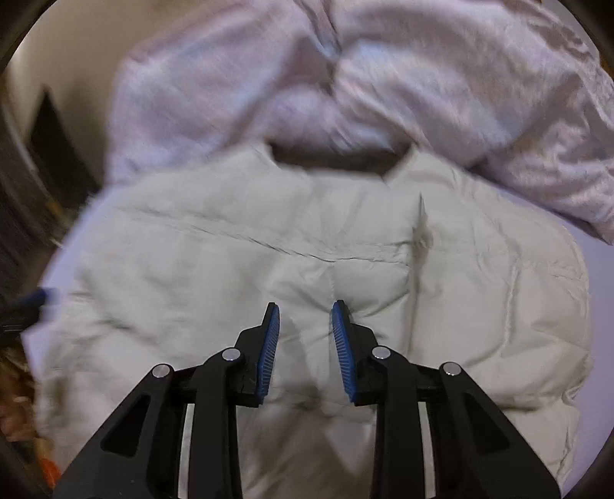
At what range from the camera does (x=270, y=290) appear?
0.438 ft

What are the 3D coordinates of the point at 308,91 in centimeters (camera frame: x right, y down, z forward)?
(0.2, -22.7, 28.6)

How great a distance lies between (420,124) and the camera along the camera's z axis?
0.783 feet

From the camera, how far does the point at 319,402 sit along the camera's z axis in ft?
0.33

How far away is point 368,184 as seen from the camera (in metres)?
0.17

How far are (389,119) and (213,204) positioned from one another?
0.743ft

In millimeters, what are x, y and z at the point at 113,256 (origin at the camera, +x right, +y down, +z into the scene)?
(-175, 7, 161)

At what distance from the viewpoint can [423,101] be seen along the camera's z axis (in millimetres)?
217

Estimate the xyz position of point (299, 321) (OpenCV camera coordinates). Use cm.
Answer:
(-0.4, 3.9, 12.5)

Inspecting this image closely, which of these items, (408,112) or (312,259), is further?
(408,112)

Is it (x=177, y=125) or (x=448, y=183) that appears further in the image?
(x=177, y=125)

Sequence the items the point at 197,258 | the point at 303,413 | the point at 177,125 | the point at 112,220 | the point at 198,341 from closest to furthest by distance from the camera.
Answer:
the point at 303,413, the point at 198,341, the point at 197,258, the point at 112,220, the point at 177,125

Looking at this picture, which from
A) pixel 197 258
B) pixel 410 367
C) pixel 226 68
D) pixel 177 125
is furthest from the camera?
pixel 177 125

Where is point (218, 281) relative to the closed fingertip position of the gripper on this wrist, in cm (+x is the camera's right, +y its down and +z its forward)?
(-5.5, -1.6, 0.7)

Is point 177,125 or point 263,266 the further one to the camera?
point 177,125

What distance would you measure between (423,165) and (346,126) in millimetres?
112

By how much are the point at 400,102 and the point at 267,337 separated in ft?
0.94

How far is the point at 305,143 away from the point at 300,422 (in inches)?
12.60

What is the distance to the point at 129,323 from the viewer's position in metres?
0.13

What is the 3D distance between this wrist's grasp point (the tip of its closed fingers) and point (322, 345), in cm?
2.0

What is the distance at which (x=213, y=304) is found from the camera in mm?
130

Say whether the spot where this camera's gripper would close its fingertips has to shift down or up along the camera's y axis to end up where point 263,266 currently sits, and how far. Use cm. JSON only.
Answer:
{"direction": "up", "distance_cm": 2.6}

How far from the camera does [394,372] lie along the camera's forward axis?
66 millimetres

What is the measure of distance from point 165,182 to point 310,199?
15.4cm

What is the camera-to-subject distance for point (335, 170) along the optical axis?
0.902 feet

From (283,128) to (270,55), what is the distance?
4.73 inches

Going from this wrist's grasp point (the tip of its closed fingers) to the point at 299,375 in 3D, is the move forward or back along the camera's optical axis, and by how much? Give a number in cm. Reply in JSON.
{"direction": "back", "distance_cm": 2.0}
